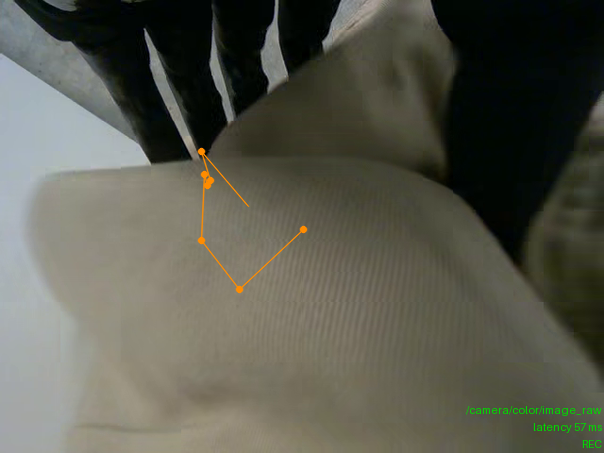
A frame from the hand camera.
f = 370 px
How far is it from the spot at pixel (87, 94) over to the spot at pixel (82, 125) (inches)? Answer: 1.8 in
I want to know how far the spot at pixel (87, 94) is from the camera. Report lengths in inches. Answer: 17.9 in
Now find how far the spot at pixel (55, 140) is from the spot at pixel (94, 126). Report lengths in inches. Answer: 1.8 in
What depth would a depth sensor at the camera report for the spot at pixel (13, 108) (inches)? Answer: 16.0 in
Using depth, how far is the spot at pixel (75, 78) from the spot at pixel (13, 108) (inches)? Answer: 3.0 in
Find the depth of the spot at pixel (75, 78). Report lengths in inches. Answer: 17.6 in
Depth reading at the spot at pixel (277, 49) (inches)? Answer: 19.0 in
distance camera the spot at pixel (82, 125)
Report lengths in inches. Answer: 17.3 in
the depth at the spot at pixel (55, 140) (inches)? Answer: 16.6 in
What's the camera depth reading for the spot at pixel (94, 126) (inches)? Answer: 17.6 in
